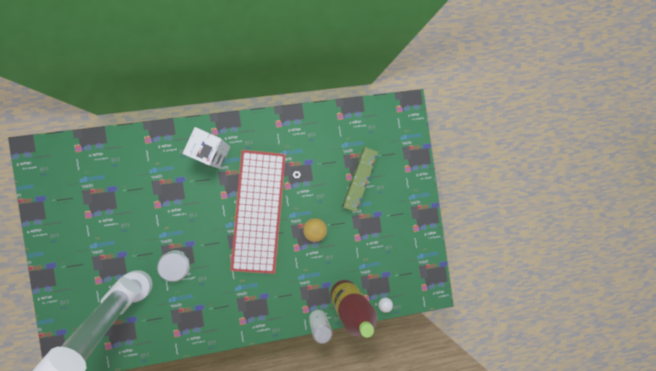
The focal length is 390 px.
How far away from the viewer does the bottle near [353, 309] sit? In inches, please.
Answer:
~38 inches.
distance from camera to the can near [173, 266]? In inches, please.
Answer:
~44 inches.
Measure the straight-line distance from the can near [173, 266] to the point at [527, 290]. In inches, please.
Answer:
~67 inches.
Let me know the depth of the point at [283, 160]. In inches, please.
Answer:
~46 inches.
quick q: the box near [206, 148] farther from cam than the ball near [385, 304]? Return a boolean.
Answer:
False
